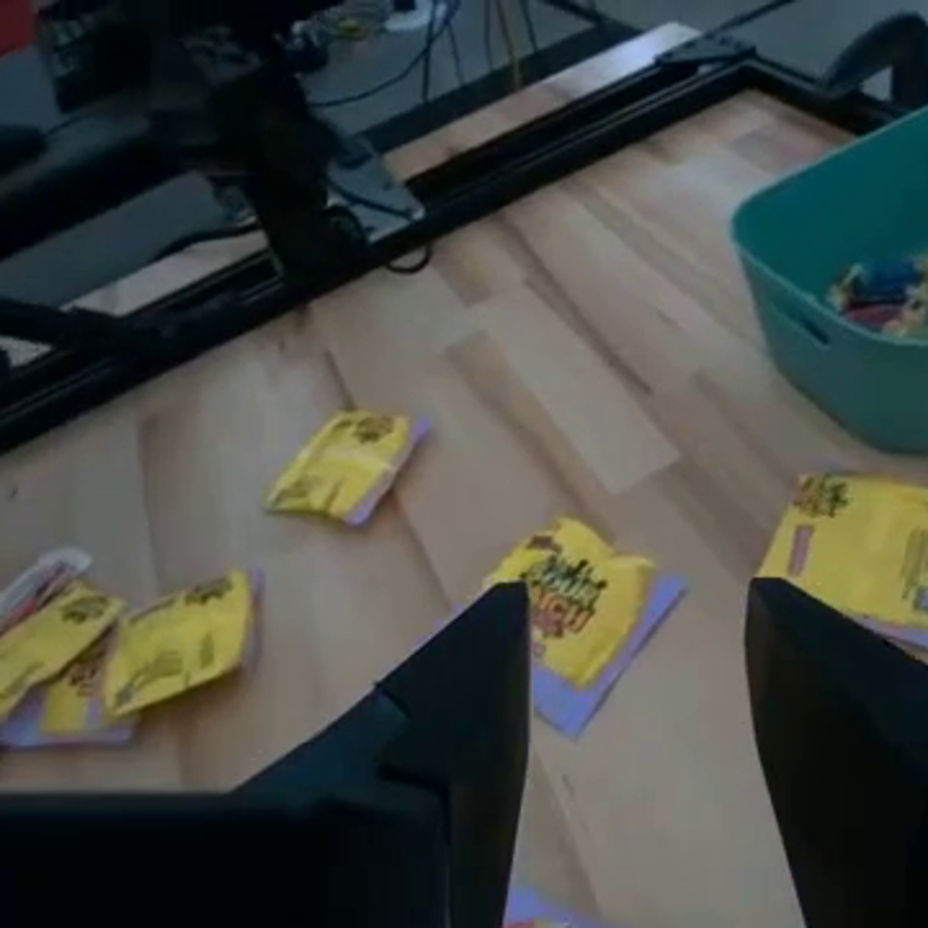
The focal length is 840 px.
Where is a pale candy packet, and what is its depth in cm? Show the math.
Pixel: (186, 635)
Opposite edges: (104, 674), (256, 611)
Size in the image = sqrt((256 - 104)**2 + (674 - 611)**2) = 165 px
True size ~ 7.4 cm
Distance from the camera = focal length * true size / size in the image = 840 * 7.4 / 165 = 37.7 cm
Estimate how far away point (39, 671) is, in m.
0.405
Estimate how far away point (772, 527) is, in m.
0.373
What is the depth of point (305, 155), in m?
0.556
